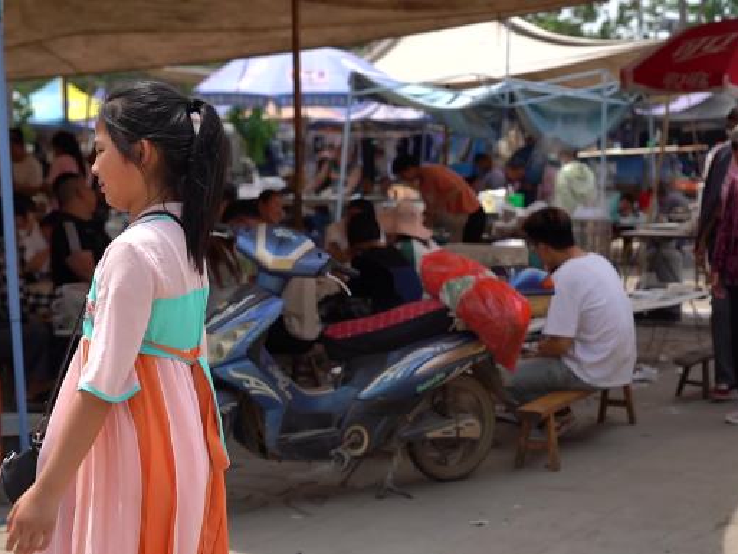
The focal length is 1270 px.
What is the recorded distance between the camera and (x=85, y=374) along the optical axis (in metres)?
2.40

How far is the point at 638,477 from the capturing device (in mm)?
6372

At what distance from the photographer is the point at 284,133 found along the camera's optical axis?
35.2 meters

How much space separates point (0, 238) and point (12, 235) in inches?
77.9

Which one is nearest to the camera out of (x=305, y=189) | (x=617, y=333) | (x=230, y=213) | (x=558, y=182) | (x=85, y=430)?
(x=85, y=430)

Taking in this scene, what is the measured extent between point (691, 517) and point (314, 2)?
18.3ft

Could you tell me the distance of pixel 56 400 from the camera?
2.61m

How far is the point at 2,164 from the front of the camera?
18.5 ft

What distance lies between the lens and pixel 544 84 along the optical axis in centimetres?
1674

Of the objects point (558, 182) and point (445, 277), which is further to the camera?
point (558, 182)

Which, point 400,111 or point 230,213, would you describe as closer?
point 230,213

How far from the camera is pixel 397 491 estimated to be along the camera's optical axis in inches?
237

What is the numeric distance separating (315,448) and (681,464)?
2106 mm

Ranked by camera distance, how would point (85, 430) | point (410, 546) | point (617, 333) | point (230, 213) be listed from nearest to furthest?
point (85, 430) < point (410, 546) < point (617, 333) < point (230, 213)

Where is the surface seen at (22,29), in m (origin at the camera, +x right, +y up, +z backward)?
(-2.94, 2.10, -10.70)

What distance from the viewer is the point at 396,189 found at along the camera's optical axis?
55.9ft

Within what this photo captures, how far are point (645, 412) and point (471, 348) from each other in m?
2.49

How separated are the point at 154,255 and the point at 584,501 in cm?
388

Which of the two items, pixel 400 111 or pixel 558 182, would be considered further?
pixel 400 111

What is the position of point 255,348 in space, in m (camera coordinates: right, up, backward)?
(-0.49, -0.31, -5.46)

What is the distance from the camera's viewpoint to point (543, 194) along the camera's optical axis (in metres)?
18.4

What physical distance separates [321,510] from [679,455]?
2.16 meters

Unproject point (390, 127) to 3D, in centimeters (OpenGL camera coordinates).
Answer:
(41, 287, -2445)
